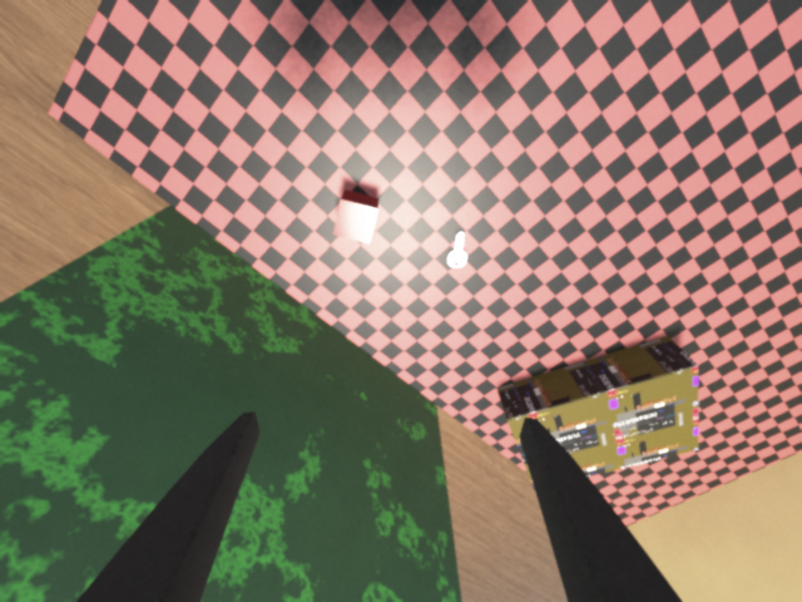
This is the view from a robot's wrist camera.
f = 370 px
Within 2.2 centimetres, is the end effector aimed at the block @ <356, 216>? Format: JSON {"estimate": false}
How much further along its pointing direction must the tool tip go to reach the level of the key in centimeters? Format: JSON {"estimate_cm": 24.8}
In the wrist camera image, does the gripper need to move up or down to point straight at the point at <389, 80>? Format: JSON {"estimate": "up"}
